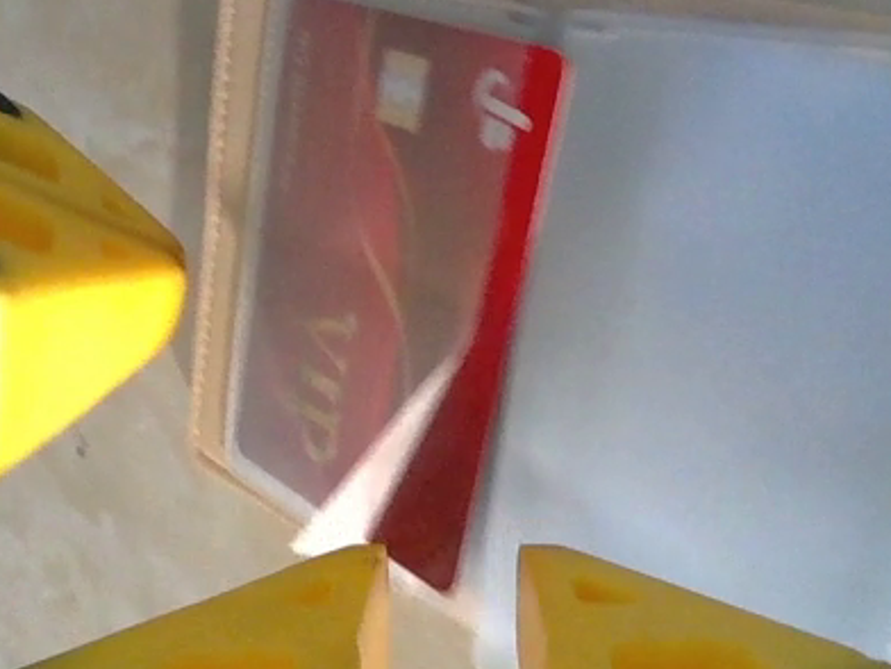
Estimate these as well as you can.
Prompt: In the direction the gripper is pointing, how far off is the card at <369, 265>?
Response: 5.9 cm

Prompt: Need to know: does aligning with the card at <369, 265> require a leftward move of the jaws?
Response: yes

